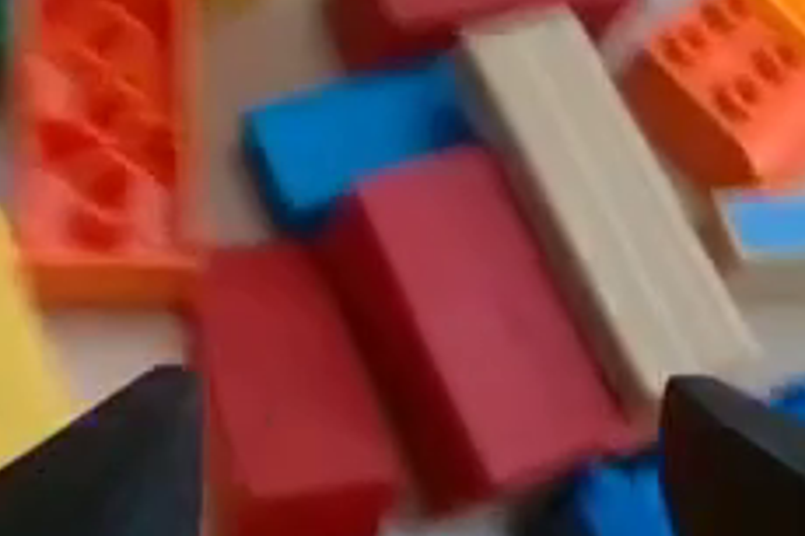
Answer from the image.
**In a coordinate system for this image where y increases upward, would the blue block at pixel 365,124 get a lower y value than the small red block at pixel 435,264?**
no

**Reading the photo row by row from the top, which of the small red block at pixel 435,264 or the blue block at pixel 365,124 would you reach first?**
the blue block

